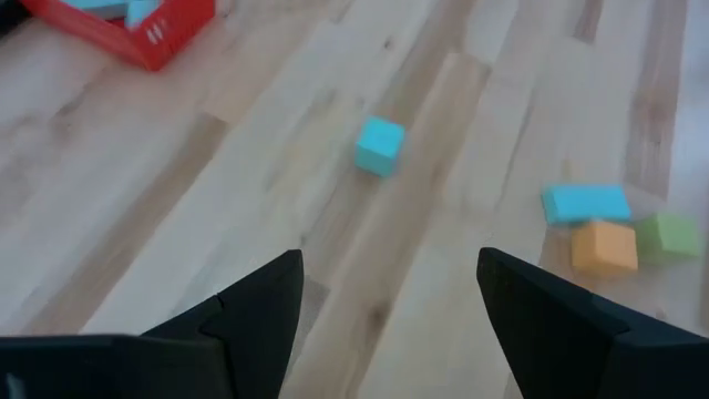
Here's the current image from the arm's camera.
[INFO] point (392, 91) depth estimate: 0.325 m
[INFO] depth of point (252, 223): 0.265 m
[INFO] point (187, 129) → point (626, 47) length: 0.444 m
[INFO] depth to point (156, 252): 0.250 m
[INFO] deeper of point (187, 129) and point (626, 47): point (626, 47)
